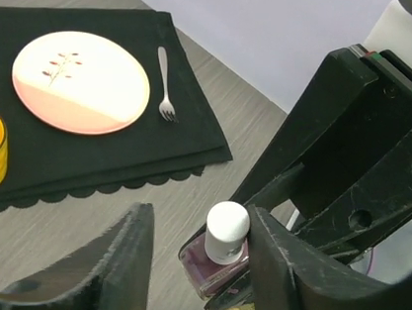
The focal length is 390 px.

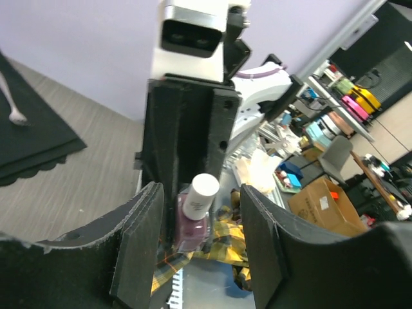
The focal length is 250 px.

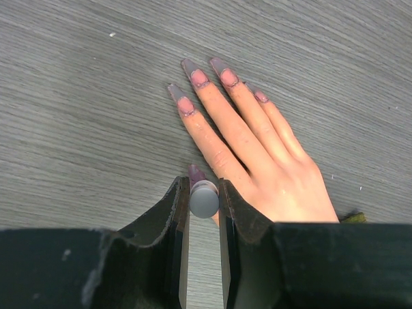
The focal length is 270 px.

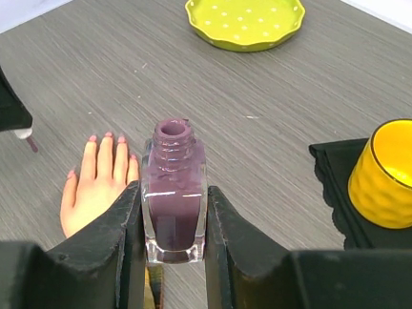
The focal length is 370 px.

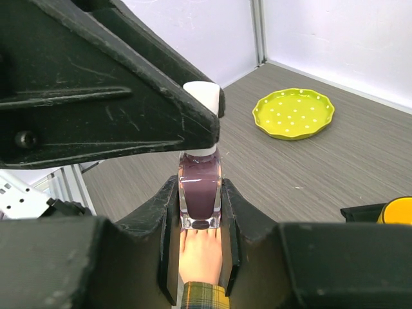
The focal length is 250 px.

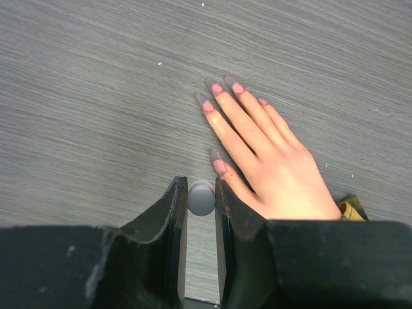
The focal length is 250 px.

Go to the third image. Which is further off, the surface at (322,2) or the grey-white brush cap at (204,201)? the surface at (322,2)
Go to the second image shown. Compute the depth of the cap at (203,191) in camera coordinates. roughly 145 mm
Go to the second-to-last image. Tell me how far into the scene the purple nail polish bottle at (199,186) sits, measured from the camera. roughly 110 mm
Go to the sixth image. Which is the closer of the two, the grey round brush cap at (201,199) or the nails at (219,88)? the grey round brush cap
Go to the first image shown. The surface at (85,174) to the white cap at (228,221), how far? roughly 443 mm
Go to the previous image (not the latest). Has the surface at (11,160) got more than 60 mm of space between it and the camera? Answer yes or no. yes
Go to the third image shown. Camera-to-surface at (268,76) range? roughly 199 mm
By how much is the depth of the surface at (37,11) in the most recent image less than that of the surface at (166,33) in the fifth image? 476 mm
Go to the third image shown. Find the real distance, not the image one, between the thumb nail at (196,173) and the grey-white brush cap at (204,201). roughly 46 mm
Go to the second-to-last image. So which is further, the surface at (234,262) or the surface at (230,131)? the surface at (230,131)
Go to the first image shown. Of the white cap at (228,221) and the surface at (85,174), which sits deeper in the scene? the surface at (85,174)
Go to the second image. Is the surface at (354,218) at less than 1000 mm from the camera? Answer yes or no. no
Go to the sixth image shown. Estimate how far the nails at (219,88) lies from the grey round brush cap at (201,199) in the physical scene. roughly 140 mm
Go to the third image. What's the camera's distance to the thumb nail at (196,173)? roughly 186 mm
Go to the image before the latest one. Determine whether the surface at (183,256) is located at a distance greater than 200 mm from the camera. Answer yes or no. yes
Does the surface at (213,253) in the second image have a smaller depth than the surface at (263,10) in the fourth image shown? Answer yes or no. yes
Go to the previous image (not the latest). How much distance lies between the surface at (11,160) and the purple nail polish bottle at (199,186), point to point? roughly 72 mm
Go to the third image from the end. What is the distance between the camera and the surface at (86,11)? roughly 657 mm
